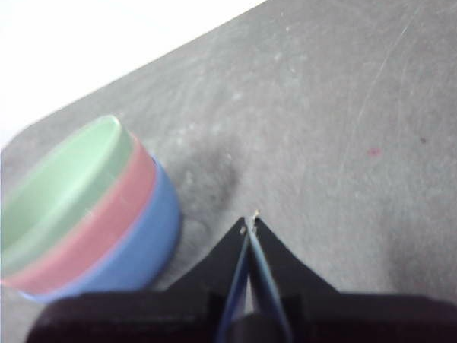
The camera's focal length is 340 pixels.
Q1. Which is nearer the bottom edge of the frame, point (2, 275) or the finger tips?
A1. Point (2, 275).

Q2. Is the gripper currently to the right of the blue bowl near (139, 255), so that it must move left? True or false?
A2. True.

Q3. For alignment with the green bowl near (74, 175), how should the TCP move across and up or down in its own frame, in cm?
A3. 17.4 left, 6.7 down

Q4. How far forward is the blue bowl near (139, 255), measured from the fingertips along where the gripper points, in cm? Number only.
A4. 10.7

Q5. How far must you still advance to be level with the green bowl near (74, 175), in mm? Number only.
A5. 201

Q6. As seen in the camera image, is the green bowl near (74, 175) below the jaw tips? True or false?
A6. False.

